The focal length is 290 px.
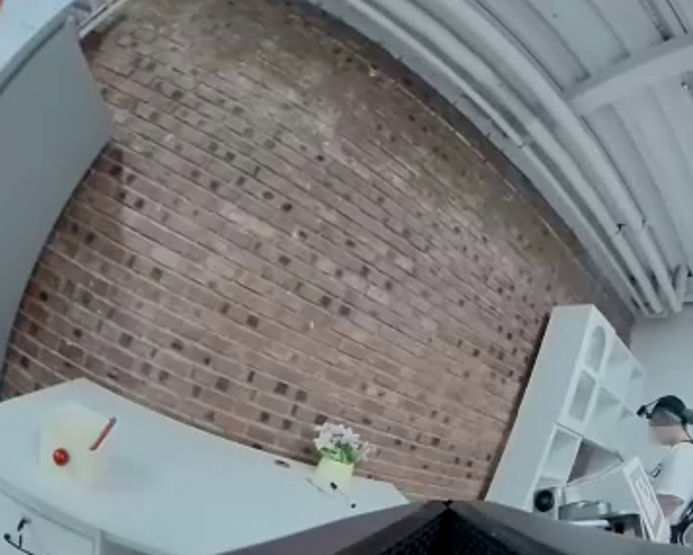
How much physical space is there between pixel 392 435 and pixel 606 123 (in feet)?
6.866

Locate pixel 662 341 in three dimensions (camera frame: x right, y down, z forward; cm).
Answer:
(257.0, 38.1, 147.4)

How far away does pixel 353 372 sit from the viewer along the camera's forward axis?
1104 mm

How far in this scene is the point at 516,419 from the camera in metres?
1.179

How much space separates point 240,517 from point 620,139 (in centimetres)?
241.5

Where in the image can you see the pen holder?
(74, 437)

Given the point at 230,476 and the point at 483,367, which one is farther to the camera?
the point at 483,367

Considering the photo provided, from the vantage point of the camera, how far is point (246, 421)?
3.214 ft

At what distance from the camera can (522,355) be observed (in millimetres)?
1342

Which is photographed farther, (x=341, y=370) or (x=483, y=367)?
(x=483, y=367)

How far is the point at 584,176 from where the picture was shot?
4.330 feet

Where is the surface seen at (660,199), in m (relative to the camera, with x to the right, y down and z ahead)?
(2.041, -0.723, 1.313)

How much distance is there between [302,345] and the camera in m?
1.078

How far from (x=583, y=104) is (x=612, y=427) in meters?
1.883

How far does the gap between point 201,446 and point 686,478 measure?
1.826m

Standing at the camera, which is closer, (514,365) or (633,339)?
(514,365)

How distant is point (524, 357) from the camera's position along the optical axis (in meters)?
1.346

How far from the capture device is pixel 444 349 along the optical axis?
122.3cm
